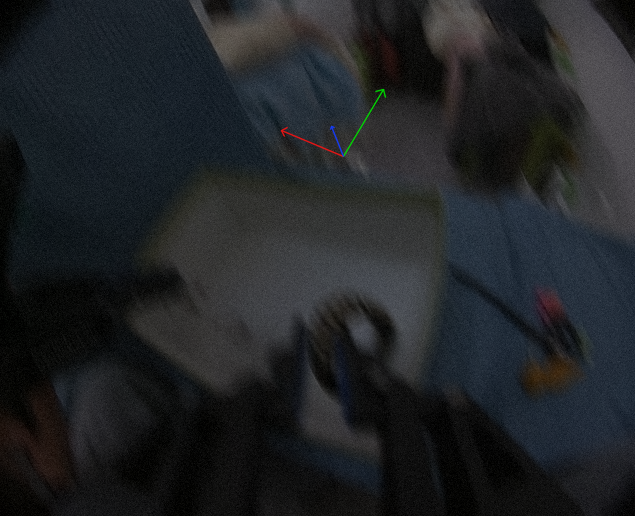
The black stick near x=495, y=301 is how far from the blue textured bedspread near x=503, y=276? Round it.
I get 3 cm.
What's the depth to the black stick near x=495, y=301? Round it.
21 cm, roughly.
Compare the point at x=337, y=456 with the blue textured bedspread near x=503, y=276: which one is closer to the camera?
Looks like the point at x=337, y=456.
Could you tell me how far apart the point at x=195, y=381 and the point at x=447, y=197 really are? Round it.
The distance is about 38 cm.
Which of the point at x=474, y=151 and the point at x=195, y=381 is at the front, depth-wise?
That would be the point at x=195, y=381.
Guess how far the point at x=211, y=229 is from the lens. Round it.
The depth is 27 cm.
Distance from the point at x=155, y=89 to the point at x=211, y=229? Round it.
It's about 18 cm.
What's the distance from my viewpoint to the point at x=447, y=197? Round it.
It's roughly 30 cm from the lens.
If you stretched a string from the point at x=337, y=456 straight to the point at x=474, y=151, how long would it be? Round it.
90 cm
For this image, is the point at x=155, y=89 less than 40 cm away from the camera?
yep
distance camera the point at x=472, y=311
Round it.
The depth is 21 cm.
